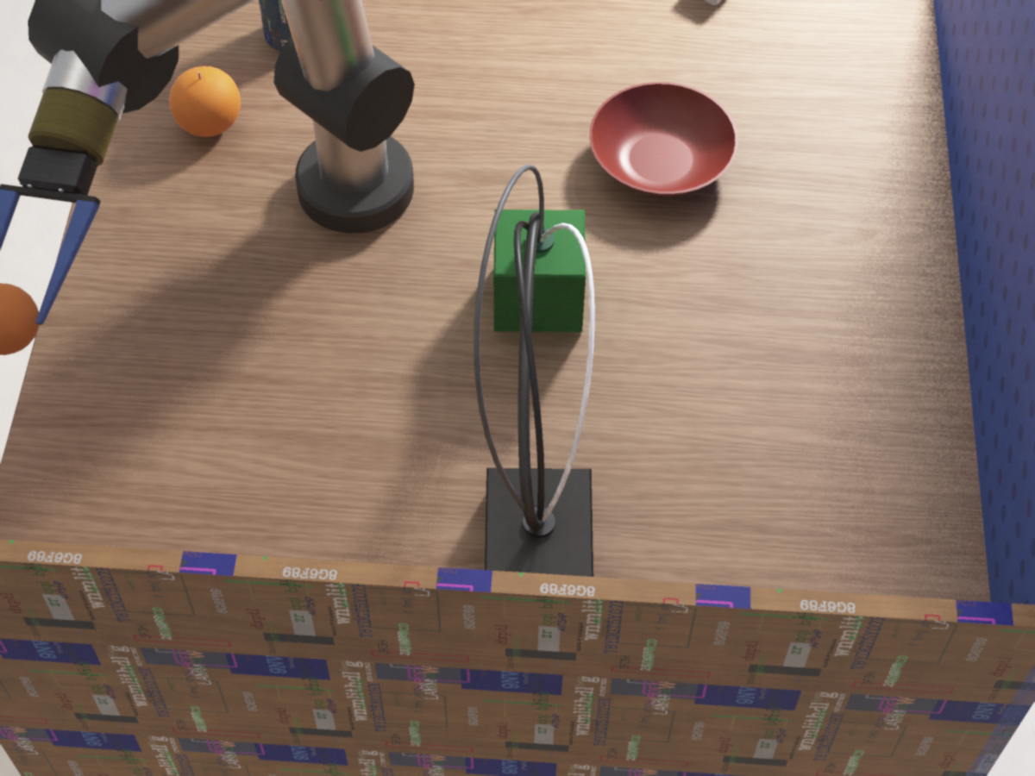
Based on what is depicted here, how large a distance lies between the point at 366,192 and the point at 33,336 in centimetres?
42.9

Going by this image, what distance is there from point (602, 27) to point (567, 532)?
2.326 feet

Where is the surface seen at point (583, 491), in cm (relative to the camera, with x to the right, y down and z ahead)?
(6.2, 9.8, 161.3)

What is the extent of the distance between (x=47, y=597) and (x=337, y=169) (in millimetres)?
567

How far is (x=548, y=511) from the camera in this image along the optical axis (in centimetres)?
158.2

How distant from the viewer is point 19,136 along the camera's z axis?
3130mm

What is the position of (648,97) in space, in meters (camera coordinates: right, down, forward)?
(0.147, -0.326, 1.921)

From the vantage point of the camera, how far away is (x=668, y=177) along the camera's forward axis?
6.189ft

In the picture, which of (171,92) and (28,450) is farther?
(171,92)

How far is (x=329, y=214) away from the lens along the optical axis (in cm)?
182.0

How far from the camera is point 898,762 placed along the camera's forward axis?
1.65 metres

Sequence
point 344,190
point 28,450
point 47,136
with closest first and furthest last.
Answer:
point 47,136 < point 28,450 < point 344,190

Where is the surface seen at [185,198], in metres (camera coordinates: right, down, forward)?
(-0.363, -0.207, 1.870)

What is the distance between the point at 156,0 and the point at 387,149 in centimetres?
36.9

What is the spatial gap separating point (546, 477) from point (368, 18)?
2.266ft

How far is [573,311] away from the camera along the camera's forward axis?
5.715 feet

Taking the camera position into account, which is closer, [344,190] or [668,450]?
[668,450]

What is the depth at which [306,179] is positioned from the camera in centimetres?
184.1

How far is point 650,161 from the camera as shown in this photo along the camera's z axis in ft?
6.23

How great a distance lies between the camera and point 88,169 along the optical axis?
1.58m

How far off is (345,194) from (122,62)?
1.039 ft

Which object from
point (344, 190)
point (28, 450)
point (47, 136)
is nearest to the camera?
point (47, 136)
